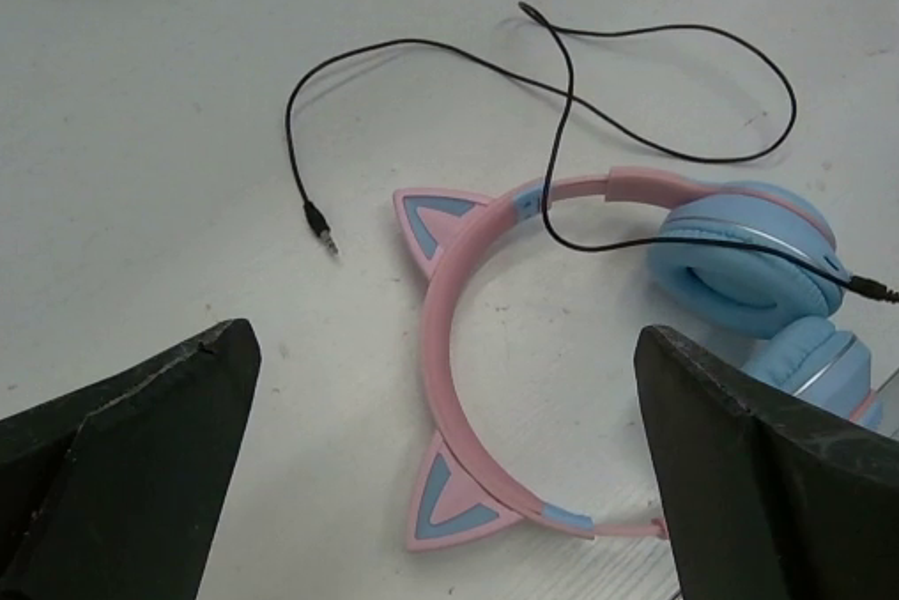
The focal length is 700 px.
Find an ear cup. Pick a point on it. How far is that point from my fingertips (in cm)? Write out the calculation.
Where the fingertips would meet: pixel (443, 339), depth ≈ 14.9 cm
Ear cup: pixel (813, 361), depth ≈ 28.3 cm
Ahead = object depth − fingertip depth = 28.3 − 14.9 = 13.4 cm
Right of the fingertips ≈ 14.7 cm
Down from the fingertips ≈ 2.5 cm
Distance = √(ahead² + right² + down²) = √(13.4² + 14.7² + 2.5²) = 20.0 cm
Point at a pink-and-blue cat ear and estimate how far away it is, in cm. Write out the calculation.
Position in the image: (432, 215)
Edge pixels: (400, 190), (455, 234)
Size in the image = √((455 − 400)² + (234 − 190)²) = 70 px
Physical size ≈ 3.7 cm
Distance = focal length × physical size / size in the image = 700 × 3.7 / 70 = 37.0 cm
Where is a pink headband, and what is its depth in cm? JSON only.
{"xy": [468, 498], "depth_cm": 29.8}
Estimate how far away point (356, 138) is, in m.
0.391
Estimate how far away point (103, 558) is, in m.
0.091
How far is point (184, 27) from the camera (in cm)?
40.7
